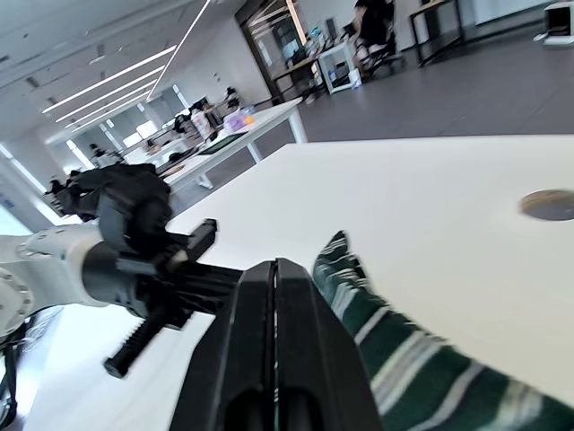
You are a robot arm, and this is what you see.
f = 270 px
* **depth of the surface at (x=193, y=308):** 21.0 centimeters
